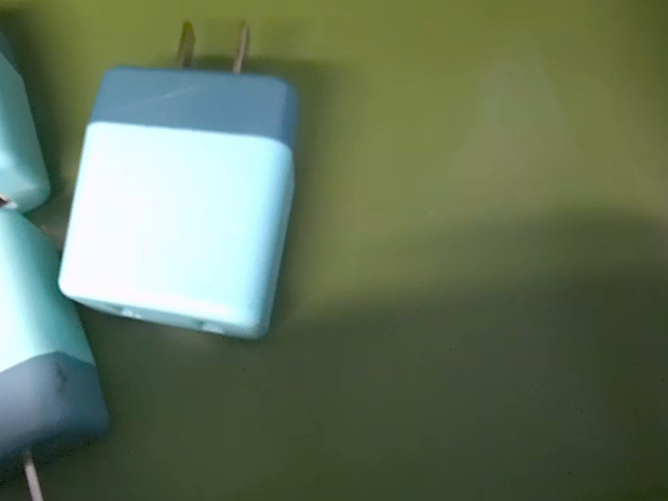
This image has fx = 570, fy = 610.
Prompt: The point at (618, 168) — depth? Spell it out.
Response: Thirteen centimetres.

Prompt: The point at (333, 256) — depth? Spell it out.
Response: Twelve centimetres.

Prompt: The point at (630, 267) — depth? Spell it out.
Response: Twelve centimetres.

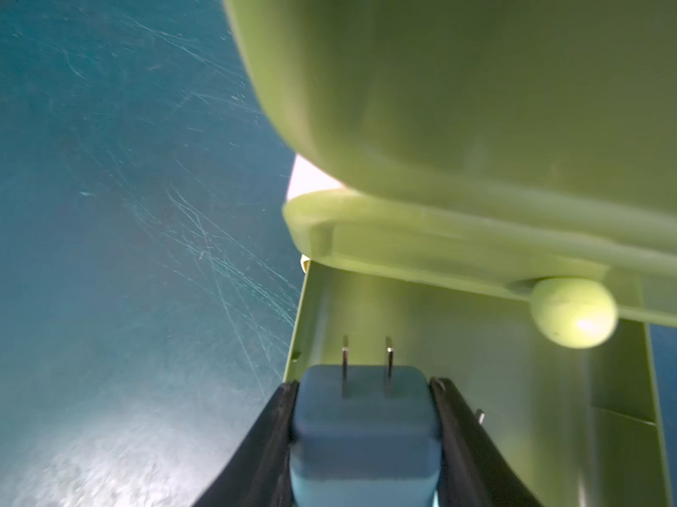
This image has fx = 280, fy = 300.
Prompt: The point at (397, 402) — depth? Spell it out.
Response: Eight centimetres.

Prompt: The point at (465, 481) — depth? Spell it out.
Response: Six centimetres.

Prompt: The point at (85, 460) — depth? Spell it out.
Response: Seventeen centimetres.

